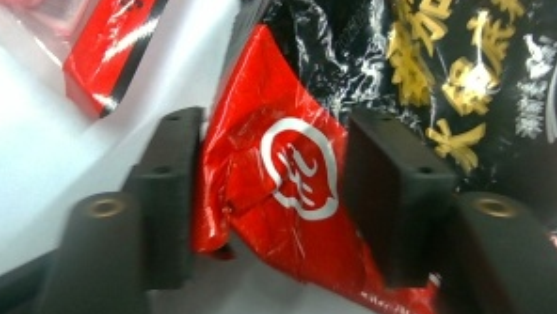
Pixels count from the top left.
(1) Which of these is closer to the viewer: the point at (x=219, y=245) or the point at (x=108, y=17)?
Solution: the point at (x=219, y=245)
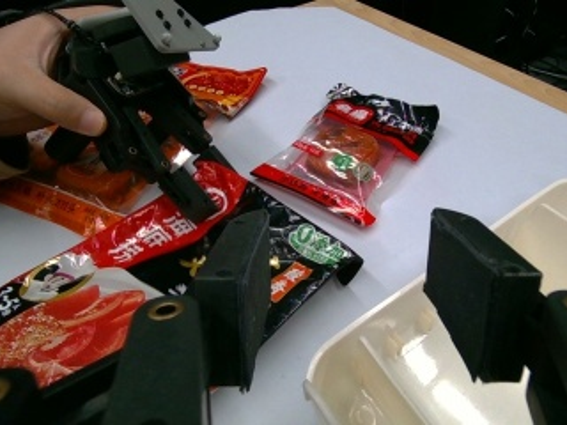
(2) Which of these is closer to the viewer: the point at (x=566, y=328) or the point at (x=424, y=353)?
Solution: the point at (x=566, y=328)
